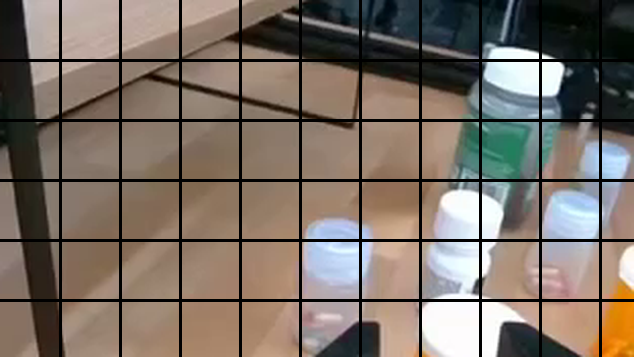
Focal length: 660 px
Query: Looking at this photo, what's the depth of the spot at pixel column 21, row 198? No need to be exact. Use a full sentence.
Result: The z-distance from the camera to the spot at pixel column 21, row 198 is 0.20m.
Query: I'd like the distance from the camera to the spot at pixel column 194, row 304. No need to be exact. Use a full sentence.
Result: Judging by eye, the spot at pixel column 194, row 304 is 0.35m from the camera.
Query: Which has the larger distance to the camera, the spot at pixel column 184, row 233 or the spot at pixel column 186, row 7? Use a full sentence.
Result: Of the spot at pixel column 184, row 233 and the spot at pixel column 186, row 7, the one sitting further away is the spot at pixel column 184, row 233.
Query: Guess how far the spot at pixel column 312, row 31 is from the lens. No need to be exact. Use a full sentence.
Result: The spot at pixel column 312, row 31 sits 0.82m from the camera.
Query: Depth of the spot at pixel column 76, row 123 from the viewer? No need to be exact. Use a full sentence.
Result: Seen from the camera, the spot at pixel column 76, row 123 lies at a depth of 0.54m.
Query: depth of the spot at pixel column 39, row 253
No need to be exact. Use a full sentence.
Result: The spot at pixel column 39, row 253 sits 0.21m from the camera.
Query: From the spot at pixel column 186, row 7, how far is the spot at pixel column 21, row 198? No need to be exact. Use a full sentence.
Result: A straight line from the spot at pixel column 186, row 7 to the spot at pixel column 21, row 198 would be 0.14m long.
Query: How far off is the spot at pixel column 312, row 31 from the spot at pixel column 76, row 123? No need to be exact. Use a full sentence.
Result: The distance from the spot at pixel column 76, row 123 to the spot at pixel column 312, row 31 is 0.36m.
